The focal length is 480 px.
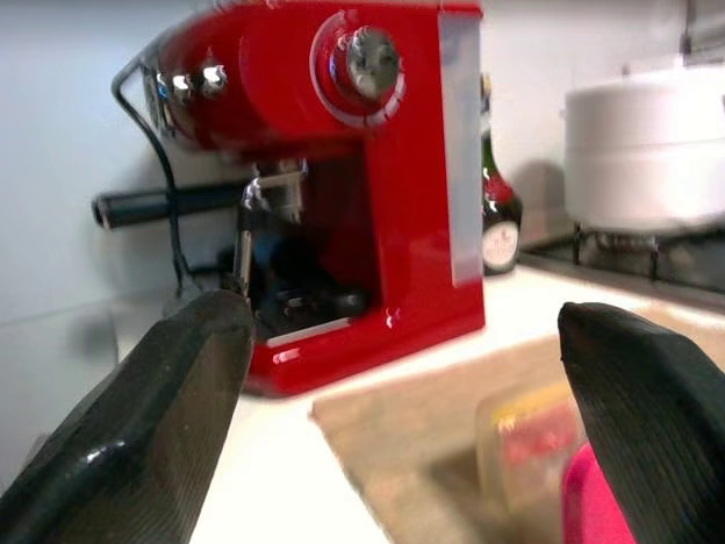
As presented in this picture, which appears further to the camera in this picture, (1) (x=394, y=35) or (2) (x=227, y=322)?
(1) (x=394, y=35)

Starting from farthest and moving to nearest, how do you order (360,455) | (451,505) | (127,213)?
(127,213) > (360,455) > (451,505)

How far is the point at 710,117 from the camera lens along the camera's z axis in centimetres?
50.5

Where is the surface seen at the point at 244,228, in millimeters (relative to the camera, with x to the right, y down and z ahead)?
(-88, -32, 354)

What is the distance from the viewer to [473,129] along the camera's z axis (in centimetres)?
40.2

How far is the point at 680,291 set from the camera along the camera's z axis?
475 millimetres

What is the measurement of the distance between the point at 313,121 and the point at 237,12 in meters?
0.08

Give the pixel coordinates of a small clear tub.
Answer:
[532,438]

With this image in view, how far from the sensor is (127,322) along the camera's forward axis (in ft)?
1.73

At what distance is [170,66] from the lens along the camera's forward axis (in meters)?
0.33

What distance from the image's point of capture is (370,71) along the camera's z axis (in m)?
0.32

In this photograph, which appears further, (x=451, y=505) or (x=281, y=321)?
(x=281, y=321)

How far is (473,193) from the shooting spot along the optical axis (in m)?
0.42

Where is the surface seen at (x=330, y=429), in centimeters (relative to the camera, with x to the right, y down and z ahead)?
(-2.2, 10.8, 32.3)

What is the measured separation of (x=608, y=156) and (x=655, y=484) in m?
0.55

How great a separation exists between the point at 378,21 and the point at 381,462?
294 mm

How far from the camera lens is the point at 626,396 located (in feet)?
0.25

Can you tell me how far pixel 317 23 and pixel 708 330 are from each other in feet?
1.29
